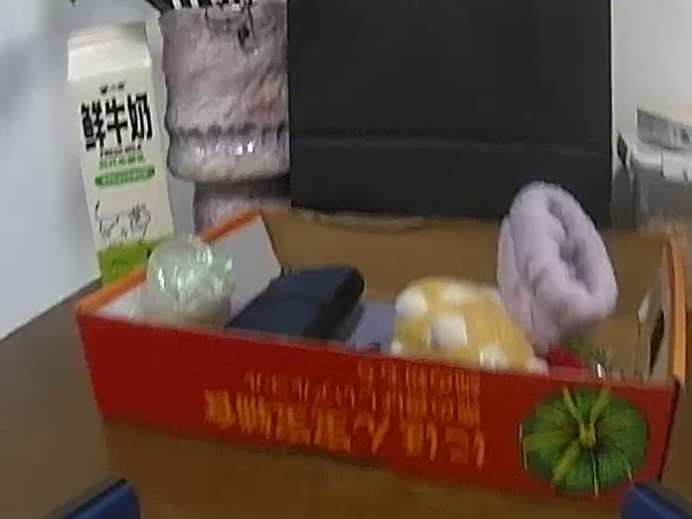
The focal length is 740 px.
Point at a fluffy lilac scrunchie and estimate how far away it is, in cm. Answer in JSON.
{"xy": [555, 269], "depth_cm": 39.1}
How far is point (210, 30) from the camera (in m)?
0.544
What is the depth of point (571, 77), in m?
0.491
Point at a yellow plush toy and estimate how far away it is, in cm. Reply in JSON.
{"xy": [449, 318], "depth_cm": 38.2}
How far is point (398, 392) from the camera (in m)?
0.341
